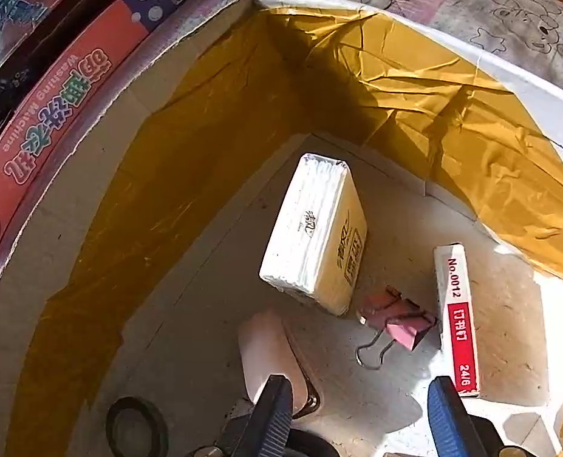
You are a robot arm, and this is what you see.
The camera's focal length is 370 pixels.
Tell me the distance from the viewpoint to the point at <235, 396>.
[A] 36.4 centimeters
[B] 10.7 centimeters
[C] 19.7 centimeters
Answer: C
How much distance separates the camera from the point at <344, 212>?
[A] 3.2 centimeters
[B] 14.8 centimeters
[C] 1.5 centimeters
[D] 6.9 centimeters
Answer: B
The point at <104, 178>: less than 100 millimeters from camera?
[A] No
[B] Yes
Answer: A
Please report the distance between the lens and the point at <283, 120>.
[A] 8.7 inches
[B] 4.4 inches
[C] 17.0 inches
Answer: A
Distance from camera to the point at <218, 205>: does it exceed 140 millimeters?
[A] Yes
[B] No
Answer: A
